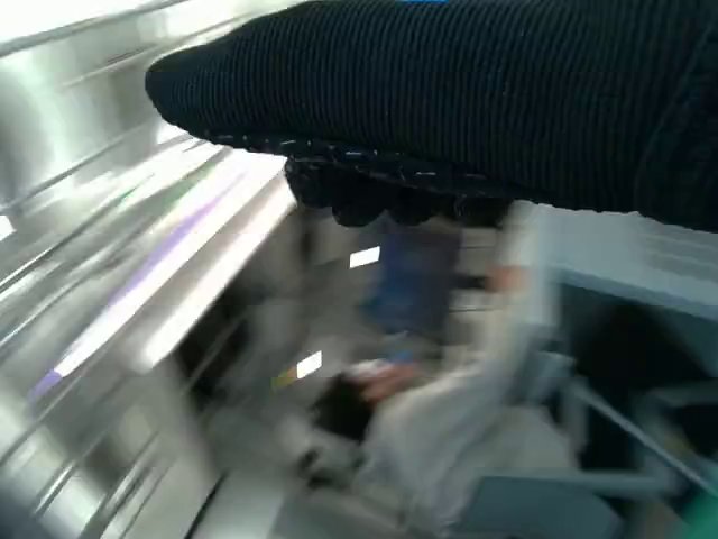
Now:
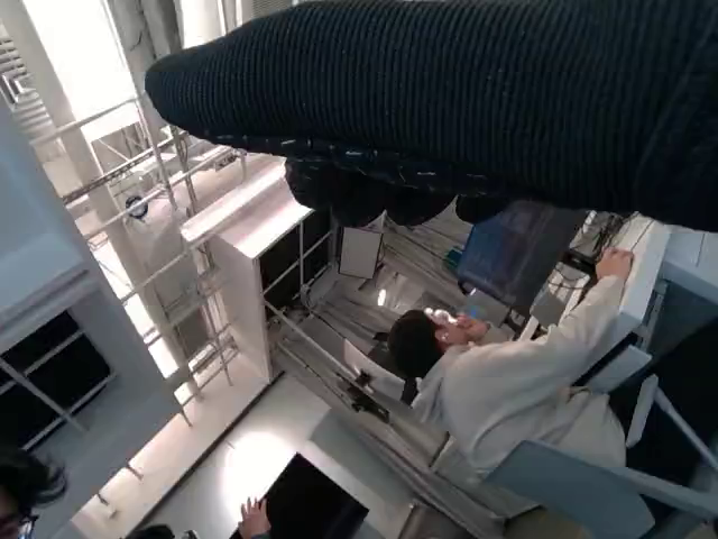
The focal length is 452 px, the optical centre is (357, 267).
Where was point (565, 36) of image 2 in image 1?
on the gripper
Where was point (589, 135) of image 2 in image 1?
on the gripper
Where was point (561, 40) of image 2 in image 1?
on the gripper
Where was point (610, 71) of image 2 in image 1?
on the gripper
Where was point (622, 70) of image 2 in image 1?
on the gripper
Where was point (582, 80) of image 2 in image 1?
on the gripper
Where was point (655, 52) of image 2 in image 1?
on the gripper
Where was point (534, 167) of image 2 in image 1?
on the gripper
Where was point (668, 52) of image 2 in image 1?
on the gripper
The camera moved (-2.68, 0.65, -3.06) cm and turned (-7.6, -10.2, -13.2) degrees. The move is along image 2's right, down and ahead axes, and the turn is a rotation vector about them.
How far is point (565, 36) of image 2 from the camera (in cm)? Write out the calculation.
In image 1: it moves with the camera, so can't triangulate
Depth ≈ 5.5 cm
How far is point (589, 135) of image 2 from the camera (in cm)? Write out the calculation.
In image 1: it moves with the camera, so can't triangulate
Depth ≈ 5.6 cm
